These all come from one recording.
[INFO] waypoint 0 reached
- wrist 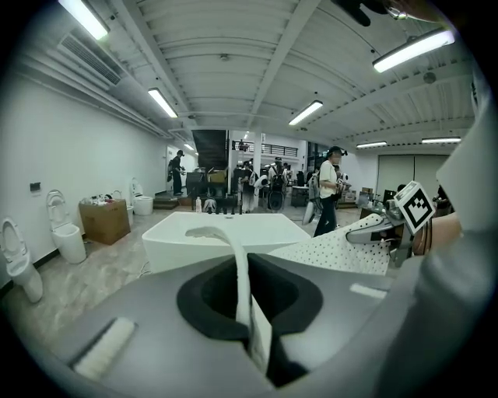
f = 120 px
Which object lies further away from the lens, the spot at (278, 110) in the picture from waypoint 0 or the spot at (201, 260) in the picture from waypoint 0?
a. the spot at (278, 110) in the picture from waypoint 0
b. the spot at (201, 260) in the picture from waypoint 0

a

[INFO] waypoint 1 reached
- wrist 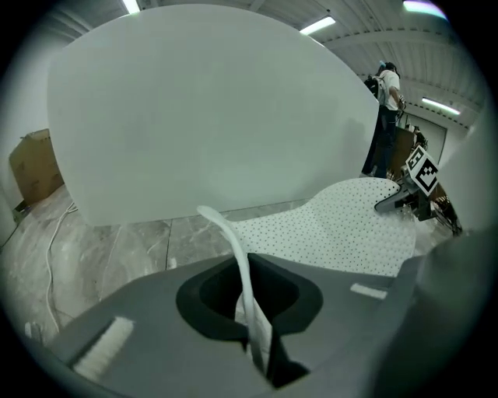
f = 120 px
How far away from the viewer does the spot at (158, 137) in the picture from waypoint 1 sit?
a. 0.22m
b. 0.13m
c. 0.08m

a

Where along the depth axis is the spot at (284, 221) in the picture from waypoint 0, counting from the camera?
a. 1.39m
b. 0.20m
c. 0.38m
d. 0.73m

a

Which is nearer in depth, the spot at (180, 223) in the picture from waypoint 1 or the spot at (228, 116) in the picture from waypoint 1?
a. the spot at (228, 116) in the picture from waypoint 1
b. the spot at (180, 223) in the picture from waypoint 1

a

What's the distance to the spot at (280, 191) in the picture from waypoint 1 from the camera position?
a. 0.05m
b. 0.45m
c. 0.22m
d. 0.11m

b

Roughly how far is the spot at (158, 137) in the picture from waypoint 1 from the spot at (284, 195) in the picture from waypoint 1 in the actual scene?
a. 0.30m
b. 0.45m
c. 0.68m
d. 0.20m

b

